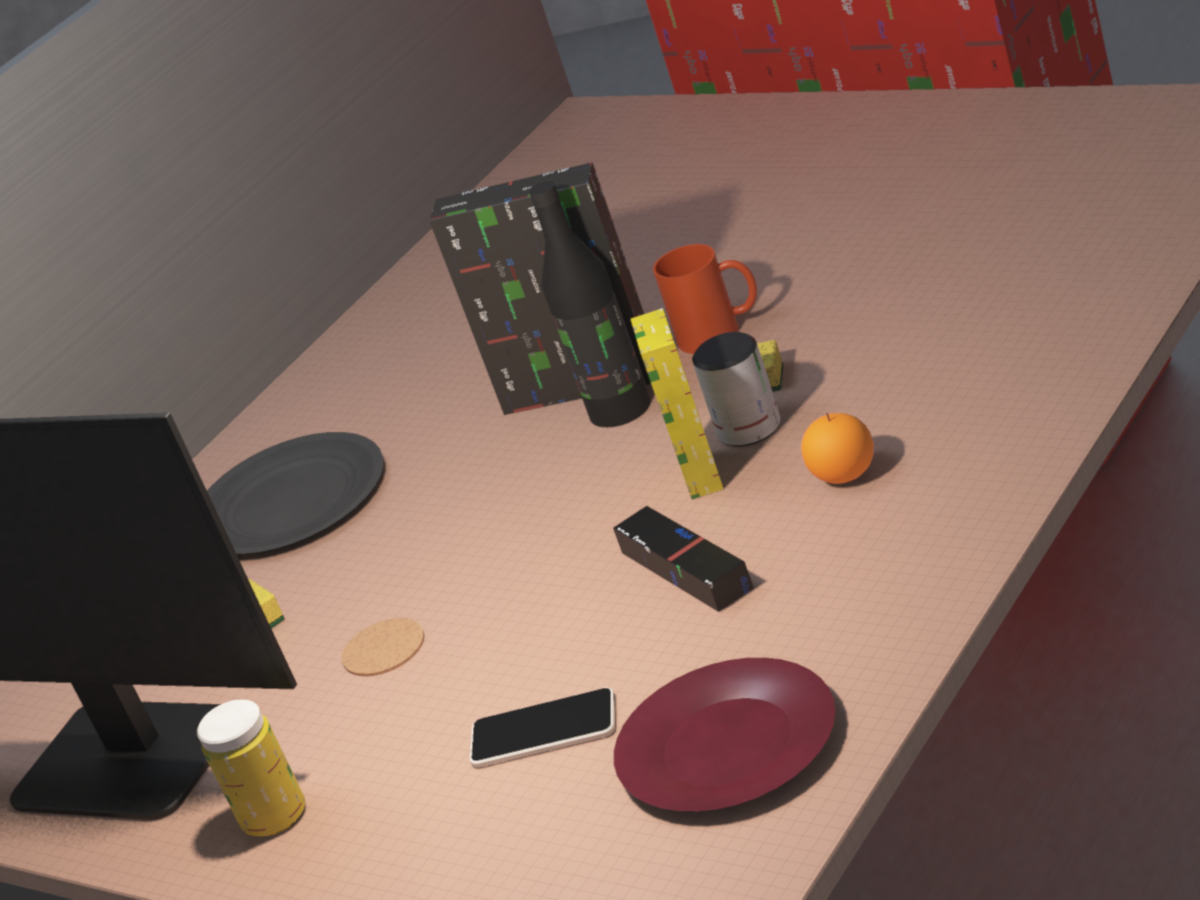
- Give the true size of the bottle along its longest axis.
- About 0.31m
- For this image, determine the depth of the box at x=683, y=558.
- About 2.53m
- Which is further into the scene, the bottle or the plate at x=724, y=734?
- The bottle
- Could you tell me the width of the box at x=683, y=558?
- About 0.06m
